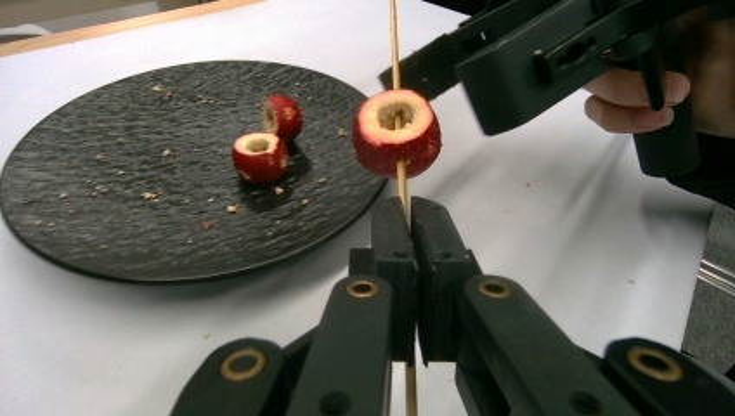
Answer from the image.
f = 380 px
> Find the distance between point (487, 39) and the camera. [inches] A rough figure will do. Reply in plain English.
From the lens, point (487, 39) is about 7 in away.
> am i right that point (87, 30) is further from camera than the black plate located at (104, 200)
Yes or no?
Yes
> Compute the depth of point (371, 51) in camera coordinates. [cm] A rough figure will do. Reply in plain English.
In camera coordinates, point (371, 51) has a depth of 39 cm.
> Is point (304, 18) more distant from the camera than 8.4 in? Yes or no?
Yes
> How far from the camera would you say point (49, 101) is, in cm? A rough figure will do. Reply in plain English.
The estimated depth of point (49, 101) from the camera is 28 cm.
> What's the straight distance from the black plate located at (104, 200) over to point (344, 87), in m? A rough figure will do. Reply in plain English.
Measured point to point, the black plate located at (104, 200) and point (344, 87) are 0.17 m apart.
